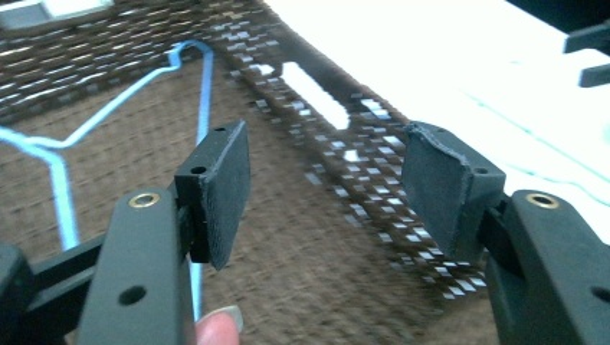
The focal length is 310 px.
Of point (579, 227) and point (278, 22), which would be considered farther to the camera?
point (278, 22)

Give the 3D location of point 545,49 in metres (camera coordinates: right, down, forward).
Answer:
(0.379, -0.194, 0.487)

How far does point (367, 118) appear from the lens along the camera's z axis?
0.697 ft

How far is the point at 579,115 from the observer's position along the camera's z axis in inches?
15.88

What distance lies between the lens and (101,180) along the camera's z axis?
0.849 ft

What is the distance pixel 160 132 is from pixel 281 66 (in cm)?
13.1

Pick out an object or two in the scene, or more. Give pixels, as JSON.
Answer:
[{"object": "hanger", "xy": [205, 92]}]

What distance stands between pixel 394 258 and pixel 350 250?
37 mm

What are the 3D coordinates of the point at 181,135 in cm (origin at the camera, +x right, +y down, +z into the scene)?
(-11.7, -3.5, 29.5)

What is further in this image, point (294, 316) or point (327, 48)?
point (327, 48)

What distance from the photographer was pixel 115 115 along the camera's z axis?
0.976 feet

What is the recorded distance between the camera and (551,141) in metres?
0.37

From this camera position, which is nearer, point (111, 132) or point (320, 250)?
point (320, 250)

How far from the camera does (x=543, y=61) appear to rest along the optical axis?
1.535 ft

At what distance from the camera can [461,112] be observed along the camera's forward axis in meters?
0.38

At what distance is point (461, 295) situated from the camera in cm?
21.5

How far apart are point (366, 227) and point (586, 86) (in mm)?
285

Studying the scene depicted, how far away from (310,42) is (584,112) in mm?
409
